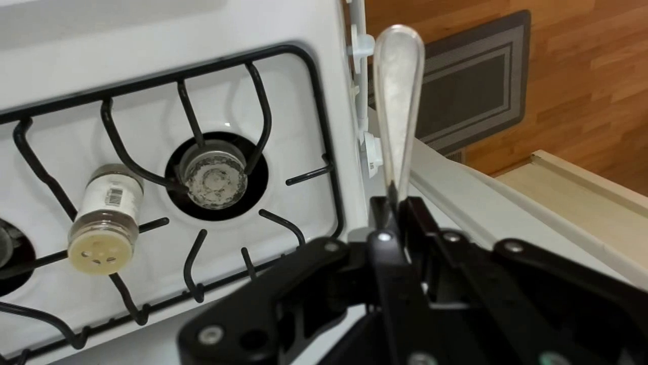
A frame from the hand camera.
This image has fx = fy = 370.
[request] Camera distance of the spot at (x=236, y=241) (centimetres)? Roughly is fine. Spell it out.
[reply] forty-two centimetres
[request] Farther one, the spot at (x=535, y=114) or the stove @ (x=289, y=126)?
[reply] the spot at (x=535, y=114)
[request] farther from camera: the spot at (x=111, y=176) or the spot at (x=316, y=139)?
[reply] the spot at (x=316, y=139)
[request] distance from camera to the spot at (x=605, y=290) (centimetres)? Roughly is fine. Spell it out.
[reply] ten centimetres
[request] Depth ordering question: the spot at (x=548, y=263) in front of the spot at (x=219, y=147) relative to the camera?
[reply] yes
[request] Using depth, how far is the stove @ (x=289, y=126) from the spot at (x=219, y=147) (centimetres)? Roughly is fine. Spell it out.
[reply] seven centimetres
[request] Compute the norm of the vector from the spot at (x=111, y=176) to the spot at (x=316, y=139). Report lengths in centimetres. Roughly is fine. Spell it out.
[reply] nineteen centimetres
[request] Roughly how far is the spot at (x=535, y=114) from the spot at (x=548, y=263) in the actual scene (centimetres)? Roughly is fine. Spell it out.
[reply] two hundred three centimetres
